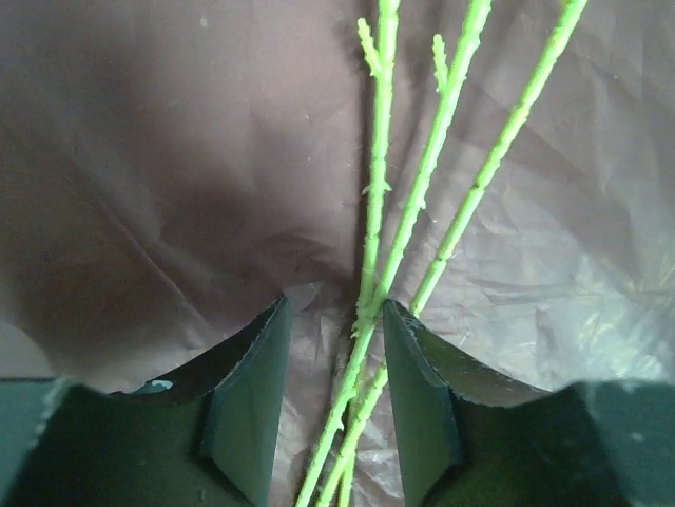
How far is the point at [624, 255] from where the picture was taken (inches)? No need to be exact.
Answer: It's about 7 inches away.
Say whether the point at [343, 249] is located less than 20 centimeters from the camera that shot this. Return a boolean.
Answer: True
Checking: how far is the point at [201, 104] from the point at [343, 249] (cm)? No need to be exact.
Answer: 6 centimeters
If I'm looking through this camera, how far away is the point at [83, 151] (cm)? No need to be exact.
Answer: Roughly 11 centimeters from the viewpoint.
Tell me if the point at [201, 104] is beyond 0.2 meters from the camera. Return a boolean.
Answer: False
